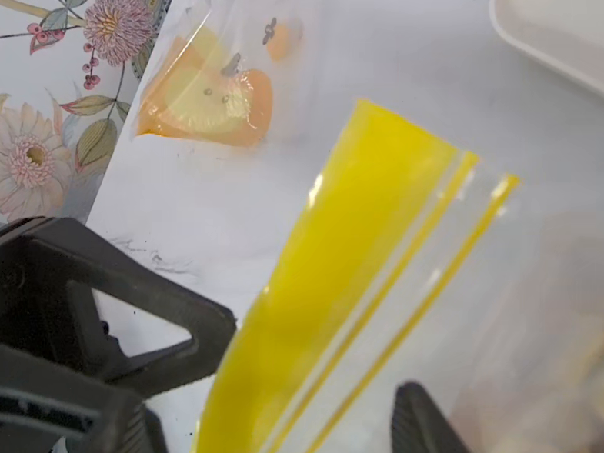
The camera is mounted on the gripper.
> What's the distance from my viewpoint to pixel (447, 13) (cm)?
About 30.4 cm.
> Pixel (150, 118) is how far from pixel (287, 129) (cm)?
About 12.4 cm.
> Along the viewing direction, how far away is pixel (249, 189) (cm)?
About 40.6 cm.
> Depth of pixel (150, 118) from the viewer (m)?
About 0.422 m.
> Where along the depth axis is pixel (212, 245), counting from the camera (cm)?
About 42.8 cm.
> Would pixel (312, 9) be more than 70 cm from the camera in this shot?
No.
